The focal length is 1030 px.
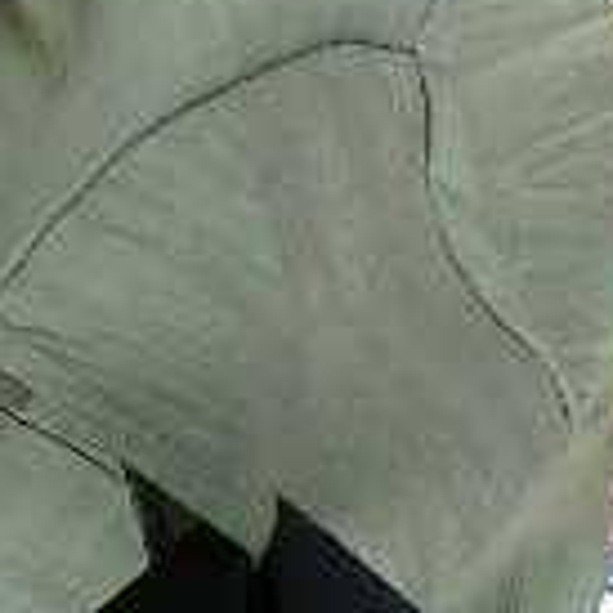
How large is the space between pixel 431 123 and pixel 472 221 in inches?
1.21

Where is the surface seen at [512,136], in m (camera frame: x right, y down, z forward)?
(0.057, -0.047, 0.297)

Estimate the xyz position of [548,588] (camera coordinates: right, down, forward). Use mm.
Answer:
(82, 96, 346)

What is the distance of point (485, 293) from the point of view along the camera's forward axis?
30.7cm

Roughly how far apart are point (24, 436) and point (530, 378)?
168 millimetres

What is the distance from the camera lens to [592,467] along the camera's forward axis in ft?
1.092

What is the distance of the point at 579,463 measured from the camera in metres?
0.331

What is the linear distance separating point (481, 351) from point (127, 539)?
139 millimetres

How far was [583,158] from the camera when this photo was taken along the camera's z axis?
299mm

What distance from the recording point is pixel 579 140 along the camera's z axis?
0.297 m

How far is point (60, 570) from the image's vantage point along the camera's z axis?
0.353 meters

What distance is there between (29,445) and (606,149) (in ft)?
0.675

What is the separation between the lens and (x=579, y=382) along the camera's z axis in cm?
31.7

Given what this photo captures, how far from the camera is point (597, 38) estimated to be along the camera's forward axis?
29.0 cm

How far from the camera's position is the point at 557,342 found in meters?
0.311

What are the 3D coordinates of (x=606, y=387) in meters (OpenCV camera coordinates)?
(0.092, 0.025, 0.321)

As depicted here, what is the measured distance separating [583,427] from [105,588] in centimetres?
17.3

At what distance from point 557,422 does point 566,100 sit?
0.097 meters
